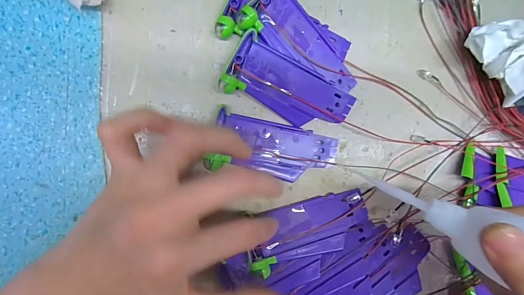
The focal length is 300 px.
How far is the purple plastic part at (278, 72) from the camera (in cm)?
20.6
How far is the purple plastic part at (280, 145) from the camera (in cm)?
21.0
